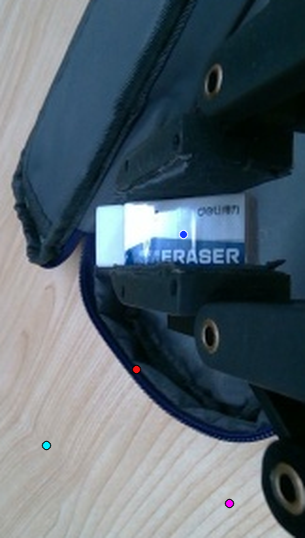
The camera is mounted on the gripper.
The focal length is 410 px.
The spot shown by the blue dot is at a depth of 92 mm.
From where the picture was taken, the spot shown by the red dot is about 162 mm away.
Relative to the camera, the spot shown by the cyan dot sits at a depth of 264 mm.
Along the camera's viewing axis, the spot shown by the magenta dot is 191 mm out.
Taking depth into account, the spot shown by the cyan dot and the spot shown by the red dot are 141 mm apart.
